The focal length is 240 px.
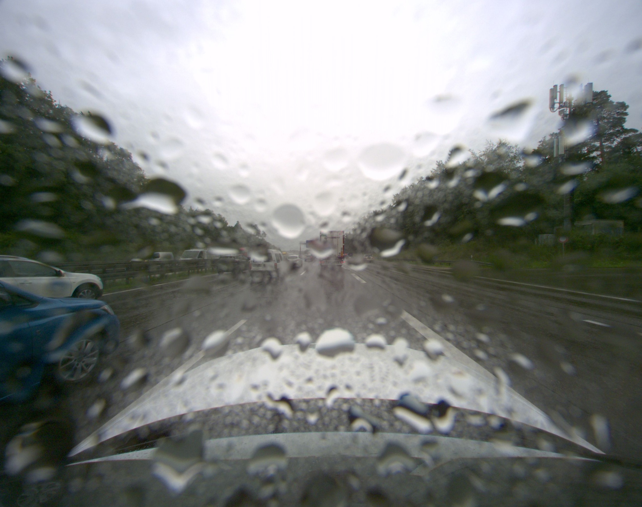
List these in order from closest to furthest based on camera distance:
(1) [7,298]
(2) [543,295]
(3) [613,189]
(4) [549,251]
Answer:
(1) [7,298], (2) [543,295], (4) [549,251], (3) [613,189]

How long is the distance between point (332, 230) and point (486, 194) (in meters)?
17.7

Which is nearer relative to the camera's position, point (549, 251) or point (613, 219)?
point (549, 251)

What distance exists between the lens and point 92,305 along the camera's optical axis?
295 centimetres

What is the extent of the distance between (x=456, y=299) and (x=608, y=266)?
65.7 ft

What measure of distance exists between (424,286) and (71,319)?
10.9 metres

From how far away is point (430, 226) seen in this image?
166 feet

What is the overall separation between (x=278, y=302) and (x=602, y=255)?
1083 inches

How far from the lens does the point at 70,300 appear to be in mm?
2804

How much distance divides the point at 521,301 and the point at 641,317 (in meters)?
2.23

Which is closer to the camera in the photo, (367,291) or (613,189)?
(367,291)

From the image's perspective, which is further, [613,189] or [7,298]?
[613,189]

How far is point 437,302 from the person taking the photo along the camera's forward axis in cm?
728

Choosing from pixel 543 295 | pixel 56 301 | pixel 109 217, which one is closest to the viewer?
pixel 56 301

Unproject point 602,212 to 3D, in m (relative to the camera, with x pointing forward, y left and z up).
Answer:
(29.31, -33.83, 4.83)

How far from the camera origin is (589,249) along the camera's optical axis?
21.2 meters

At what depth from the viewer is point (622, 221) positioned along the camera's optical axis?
84.0ft

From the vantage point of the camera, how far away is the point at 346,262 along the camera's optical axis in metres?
25.5

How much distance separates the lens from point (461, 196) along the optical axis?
35909 millimetres

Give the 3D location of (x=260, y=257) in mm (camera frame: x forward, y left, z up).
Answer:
(14747, 3975, -300)

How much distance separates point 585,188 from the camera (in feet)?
101

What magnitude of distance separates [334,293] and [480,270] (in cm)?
1491

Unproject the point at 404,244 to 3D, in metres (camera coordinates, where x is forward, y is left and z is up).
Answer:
(69.44, -22.74, 2.06)
